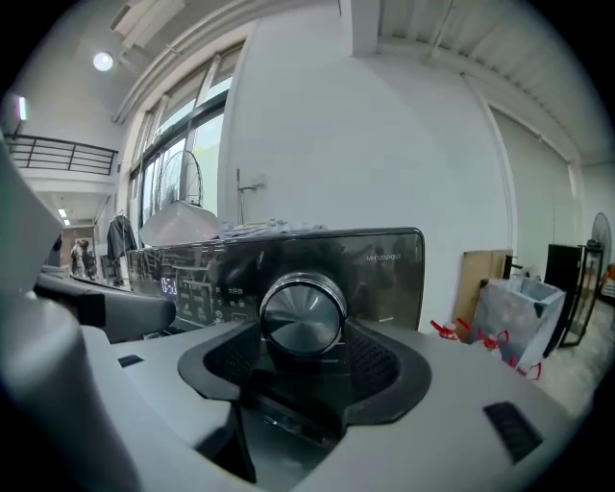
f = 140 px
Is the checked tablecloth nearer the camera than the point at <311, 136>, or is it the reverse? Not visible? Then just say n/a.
n/a

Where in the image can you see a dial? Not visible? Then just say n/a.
<302, 312>

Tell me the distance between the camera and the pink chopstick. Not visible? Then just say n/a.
n/a

